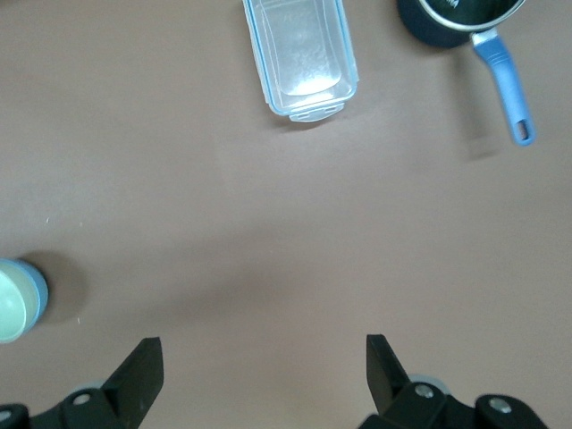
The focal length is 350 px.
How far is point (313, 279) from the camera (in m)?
0.611
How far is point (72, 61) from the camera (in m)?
0.569
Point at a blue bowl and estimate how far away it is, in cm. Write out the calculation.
Pixel: (40, 296)
Opposite edges: (24, 261), (24, 333)
Size in pixels = 333 - 261 = 72 px
Physical size ≈ 11.9 cm
Depth = focal length * physical size / size in pixels = 350 * 11.9 / 72 = 57.8 cm
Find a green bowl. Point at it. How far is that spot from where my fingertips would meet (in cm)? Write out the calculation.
Where the fingertips would meet: pixel (265, 341), depth ≈ 16.4 cm
Green bowl: pixel (11, 305), depth ≈ 55.4 cm
Ahead = object depth - fingertip depth = 55.4 - 16.4 = 39.0 cm
Right of the fingertips ≈ -43.7 cm
Down from the fingertips ≈ 8.5 cm
Straight-line distance = sqrt(ahead^2 + right^2 + down^2) = sqrt(39.0^2 + (-43.7)^2 + 8.5^2) = 59.2 cm
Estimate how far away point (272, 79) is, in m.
0.534
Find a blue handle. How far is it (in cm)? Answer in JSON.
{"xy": [508, 82], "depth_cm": 49.7}
